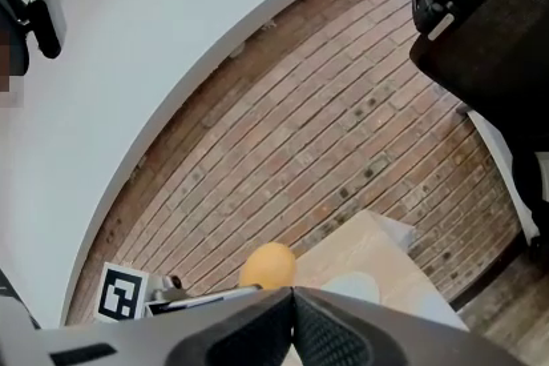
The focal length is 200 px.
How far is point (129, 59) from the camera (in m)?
0.583
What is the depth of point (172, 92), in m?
0.590
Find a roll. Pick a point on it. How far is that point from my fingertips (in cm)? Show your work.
Where the fingertips would meet: at (280, 285), depth ≈ 10.7 cm
Roll: at (266, 266), depth ≈ 21.4 cm
Forward = object depth - fingertip depth = 21.4 - 10.7 = 10.7 cm
Right of the fingertips ≈ -2.2 cm
Down from the fingertips ≈ 3.2 cm
Total distance = √(forward² + right² + down²) = √(10.7² + (-2.2)² + 3.2²) = 11.4 cm
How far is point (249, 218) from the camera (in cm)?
75.6
